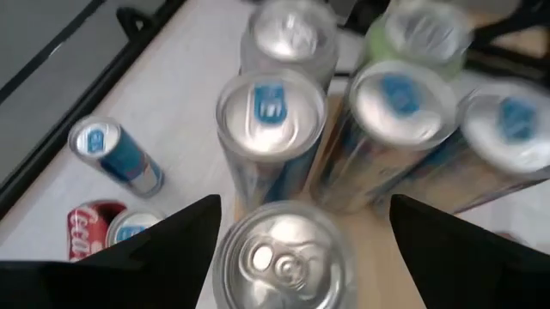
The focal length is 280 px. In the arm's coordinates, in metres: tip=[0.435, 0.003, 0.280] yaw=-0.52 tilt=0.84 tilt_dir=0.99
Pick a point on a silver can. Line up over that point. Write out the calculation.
Silver can: pixel (285, 257)
Spot straight below the gripper: (298, 214)
Gap right in the picture ≈ -0.006 m
Gap up in the picture ≈ -0.017 m
Picture right, in the arm's axes = (cos(yaw), sin(yaw)) = (cos(-0.52), sin(-0.52)) = (0.868, -0.497)
Picture up, in the arm's axes = (-sin(yaw), cos(yaw)) = (0.497, 0.868)
Move = gap right × picture right + gap up × picture up = -0.006 × (0.868, -0.497) + (-0.017) × (0.497, 0.868) = (-0.014, -0.012) m
Target = tip + move = (0.435, 0.003) + (-0.014, -0.012) = (0.421, -0.009) m
Length of the move = √((-0.014)² + (-0.012)²) = 0.018 m
Lined up to begin with (within 0.02 m)? 0.018 < 0.02, so yes
